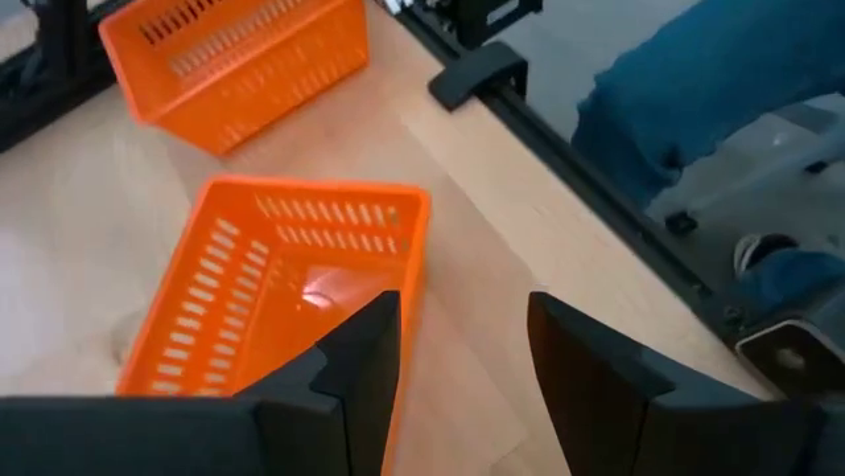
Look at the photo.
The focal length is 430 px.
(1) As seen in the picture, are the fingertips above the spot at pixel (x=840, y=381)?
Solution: Yes
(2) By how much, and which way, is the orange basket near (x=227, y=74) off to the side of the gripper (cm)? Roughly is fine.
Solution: 12 cm to the left
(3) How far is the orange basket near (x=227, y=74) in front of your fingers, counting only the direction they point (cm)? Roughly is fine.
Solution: 15 cm
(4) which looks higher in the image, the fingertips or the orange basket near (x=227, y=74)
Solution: The orange basket near (x=227, y=74)
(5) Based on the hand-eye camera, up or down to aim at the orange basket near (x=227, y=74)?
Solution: Up
